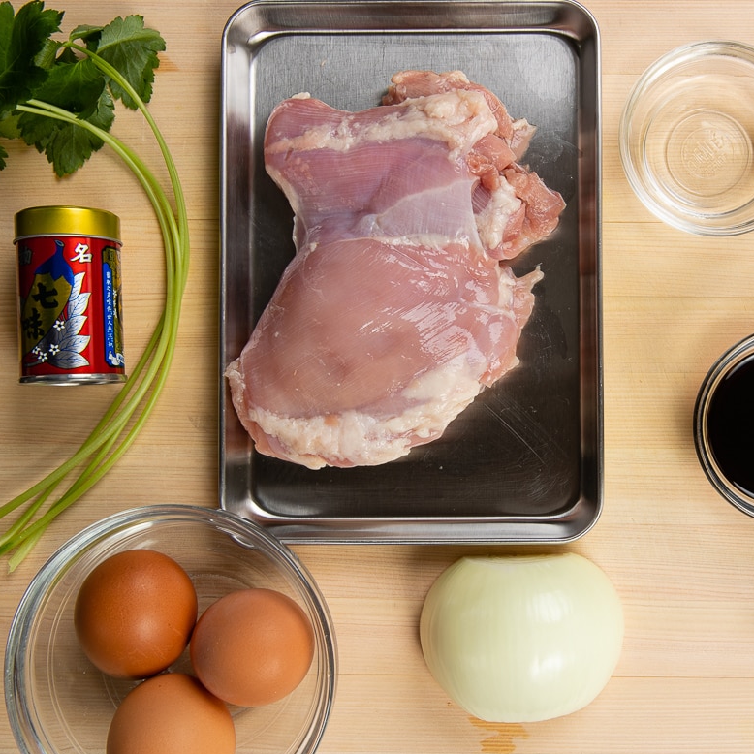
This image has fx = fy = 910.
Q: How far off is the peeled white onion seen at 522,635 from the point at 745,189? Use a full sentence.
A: The distance from the point at 745,189 to the peeled white onion seen at 522,635 is 0.191 metres.
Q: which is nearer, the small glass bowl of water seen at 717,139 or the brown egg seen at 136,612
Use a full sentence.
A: In this photo, of the small glass bowl of water seen at 717,139 and the brown egg seen at 136,612, the one closer to the camera is the brown egg.
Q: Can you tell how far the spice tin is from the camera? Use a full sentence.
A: In camera coordinates, the spice tin has a depth of 0.321 metres.
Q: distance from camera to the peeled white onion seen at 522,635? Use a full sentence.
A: Looking through the camera, the peeled white onion seen at 522,635 is about 0.329 metres away.
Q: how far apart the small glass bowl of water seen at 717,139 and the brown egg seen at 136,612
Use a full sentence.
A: The Euclidean distance from the small glass bowl of water seen at 717,139 to the brown egg seen at 136,612 measures 0.274 metres.
